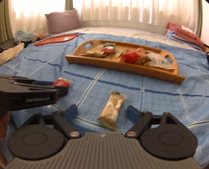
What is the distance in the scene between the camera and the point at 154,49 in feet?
1.34

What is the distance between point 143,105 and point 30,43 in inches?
42.82

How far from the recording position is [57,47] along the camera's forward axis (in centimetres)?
47.3

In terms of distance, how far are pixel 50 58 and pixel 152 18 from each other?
1.54m

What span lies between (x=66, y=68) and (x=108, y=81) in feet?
0.45

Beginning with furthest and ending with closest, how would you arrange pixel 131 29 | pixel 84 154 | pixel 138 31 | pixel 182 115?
1. pixel 131 29
2. pixel 138 31
3. pixel 182 115
4. pixel 84 154

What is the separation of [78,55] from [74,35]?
560 mm

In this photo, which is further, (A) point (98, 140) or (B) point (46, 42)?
(B) point (46, 42)

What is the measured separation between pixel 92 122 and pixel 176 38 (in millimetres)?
1366

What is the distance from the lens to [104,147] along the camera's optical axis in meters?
0.05

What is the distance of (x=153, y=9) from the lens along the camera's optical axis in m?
1.02

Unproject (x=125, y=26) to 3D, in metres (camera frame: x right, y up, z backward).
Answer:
(0.367, 0.948, -1.394)

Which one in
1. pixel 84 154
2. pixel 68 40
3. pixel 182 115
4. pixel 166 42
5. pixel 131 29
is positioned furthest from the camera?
pixel 131 29

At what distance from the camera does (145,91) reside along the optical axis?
199 millimetres

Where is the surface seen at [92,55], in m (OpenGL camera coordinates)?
(-0.037, 0.089, -0.298)

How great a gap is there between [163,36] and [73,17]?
57.50 inches

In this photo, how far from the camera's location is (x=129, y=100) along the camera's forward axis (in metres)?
0.18

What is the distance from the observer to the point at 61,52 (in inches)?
14.32

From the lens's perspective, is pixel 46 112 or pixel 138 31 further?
pixel 138 31

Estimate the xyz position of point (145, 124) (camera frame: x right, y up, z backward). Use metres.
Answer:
(0.034, -0.033, -0.069)

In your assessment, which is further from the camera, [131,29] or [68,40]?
[131,29]

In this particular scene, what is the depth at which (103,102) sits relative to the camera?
176mm

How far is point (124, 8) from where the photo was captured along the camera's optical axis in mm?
1204
